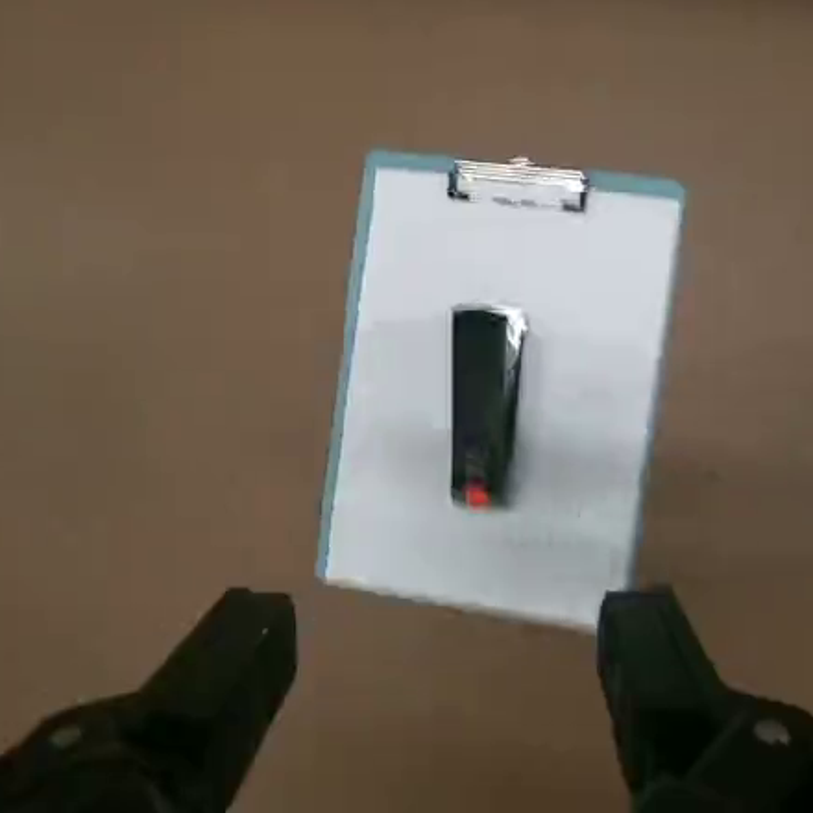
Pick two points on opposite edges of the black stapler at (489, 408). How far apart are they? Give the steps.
Physical span: about 12.4 cm
Edge pixels: (489, 305), (489, 503)
Span in pixels = 503 - 305 = 198 px
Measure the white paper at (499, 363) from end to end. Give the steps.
Physical span: about 30.8 cm
Edge pixels: (466, 607), (528, 163)
Span in pixels = sqrt((528 - 466)^2 + (607 - 163)^2) = 448 px
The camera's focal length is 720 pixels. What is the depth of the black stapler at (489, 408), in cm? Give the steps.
Depth = focal length * physical span / span in pixels = 720 * 12.4 / 198 = 45.1 cm
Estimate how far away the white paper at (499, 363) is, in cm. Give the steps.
Depth = focal length * physical span / span in pixels = 720 * 30.8 / 448 = 49.5 cm
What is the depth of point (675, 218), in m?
0.47
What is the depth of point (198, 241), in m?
0.52
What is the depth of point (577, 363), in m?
0.48
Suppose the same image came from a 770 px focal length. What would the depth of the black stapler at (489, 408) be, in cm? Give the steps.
Depth = focal length * physical span / span in pixels = 770 * 12.4 / 198 = 48.2 cm
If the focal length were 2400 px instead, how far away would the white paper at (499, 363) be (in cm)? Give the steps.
Depth = focal length * physical span / span in pixels = 2400 * 30.8 / 448 = 165.0 cm
